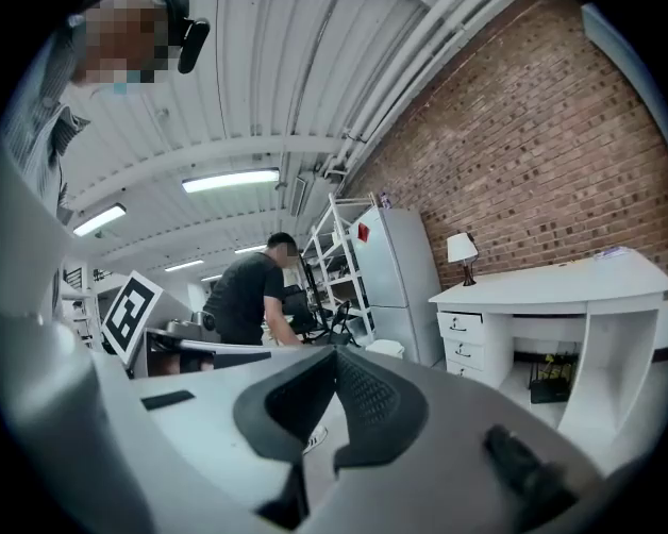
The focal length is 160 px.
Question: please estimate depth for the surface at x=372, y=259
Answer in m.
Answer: It's 1.45 m away.

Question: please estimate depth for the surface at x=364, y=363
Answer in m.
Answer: It's 0.07 m away.

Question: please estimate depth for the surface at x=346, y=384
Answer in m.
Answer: It's 0.08 m away.

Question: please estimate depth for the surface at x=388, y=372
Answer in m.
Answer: It's 0.06 m away.

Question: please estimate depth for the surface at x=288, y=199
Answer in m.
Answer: It's 3.24 m away.

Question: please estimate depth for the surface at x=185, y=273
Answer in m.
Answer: It's 4.57 m away.

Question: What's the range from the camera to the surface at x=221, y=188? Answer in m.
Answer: Roughly 2.25 m.

